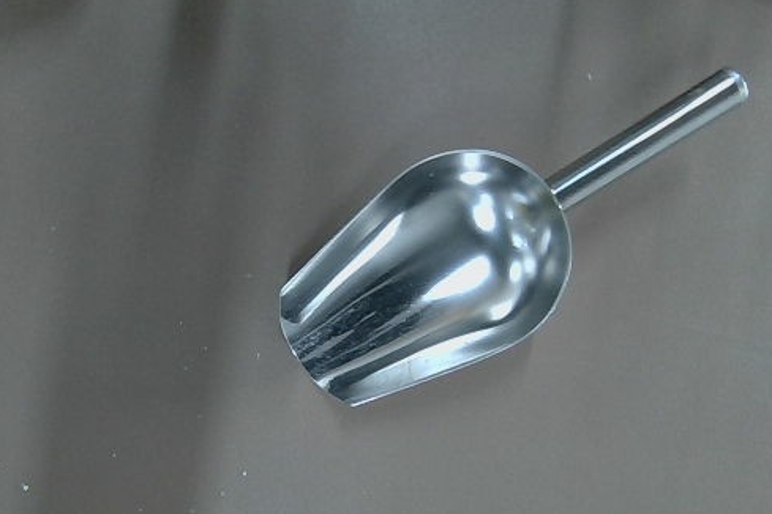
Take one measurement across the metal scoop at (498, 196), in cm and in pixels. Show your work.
Actual size: about 7.9 cm
Endpoints: (456, 151), (569, 272)
Size in pixels = sqrt((569 - 456)^2 + (272 - 151)^2) = 166 px
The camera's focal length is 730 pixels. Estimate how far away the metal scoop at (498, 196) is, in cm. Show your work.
Depth = focal length * actual size / size in pixels = 730 * 7.9 / 166 = 34.7 cm
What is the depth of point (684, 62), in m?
0.377
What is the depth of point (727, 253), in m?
0.382
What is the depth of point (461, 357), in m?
0.362
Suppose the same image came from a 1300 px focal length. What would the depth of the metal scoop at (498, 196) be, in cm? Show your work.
Depth = focal length * actual size / size in pixels = 1300 * 7.9 / 166 = 61.9 cm
